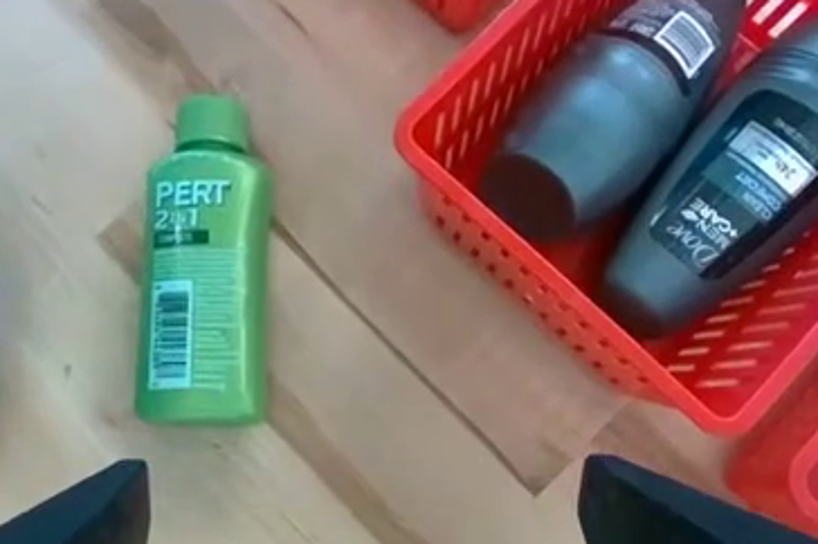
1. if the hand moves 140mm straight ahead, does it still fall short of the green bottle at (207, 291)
no
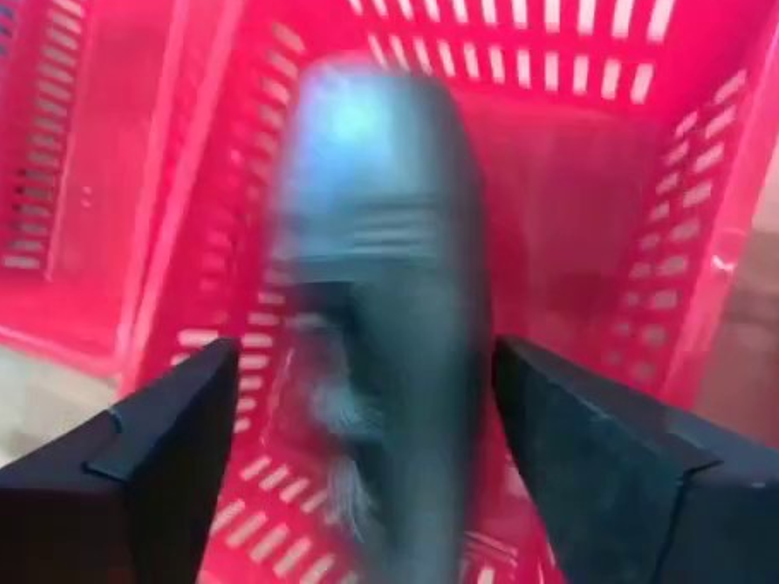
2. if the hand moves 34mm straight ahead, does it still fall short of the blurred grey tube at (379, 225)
no
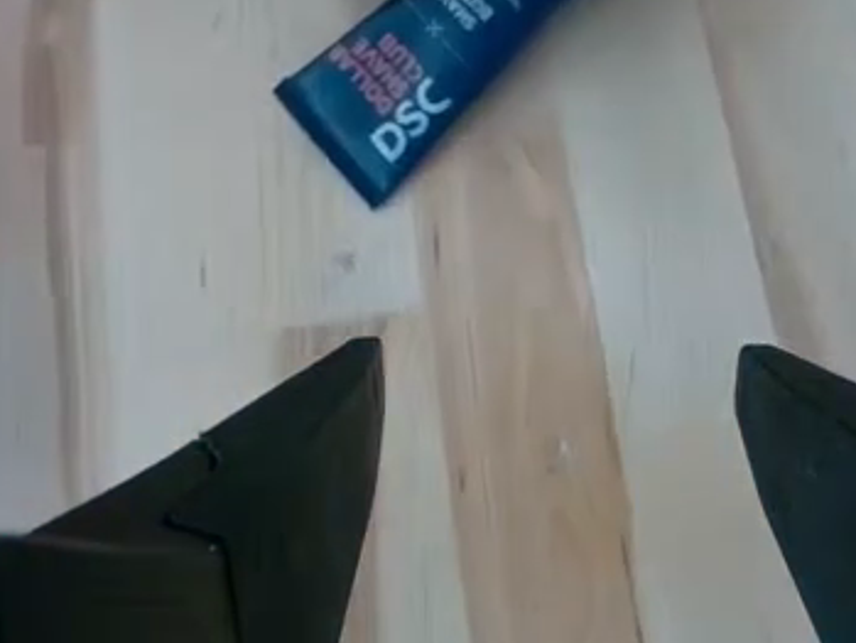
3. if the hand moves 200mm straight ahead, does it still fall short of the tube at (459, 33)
no
